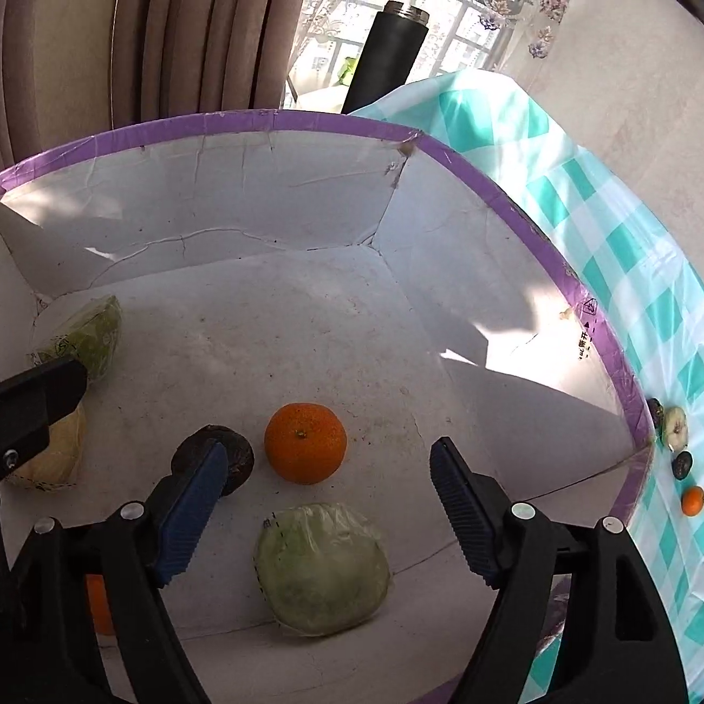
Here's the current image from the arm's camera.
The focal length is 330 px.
Q: I'm curious how wide the orange at (305, 438) is. No need to be exact. Write numbers in words.
A: Forty-one millimetres
Q: What's the camera depth reading for the dark fruit at (236, 460)? No need to be exact. Write numbers in words.
A: One hundred forty-seven millimetres
Q: How far into the scene is the orange at (305, 438), counting from the camera? No need to be exact. Write numbers in words.
A: One hundred fifty-four millimetres
